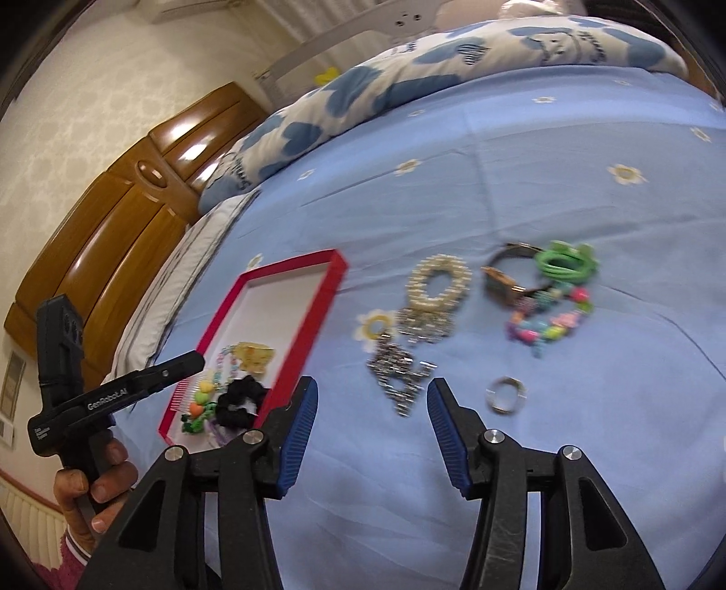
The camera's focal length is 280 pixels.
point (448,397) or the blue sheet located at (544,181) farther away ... the blue sheet located at (544,181)
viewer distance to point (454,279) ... 23.4 centimetres
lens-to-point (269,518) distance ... 17.2 centimetres
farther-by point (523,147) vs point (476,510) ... 17.4 centimetres
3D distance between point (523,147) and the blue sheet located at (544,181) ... 9.8 centimetres
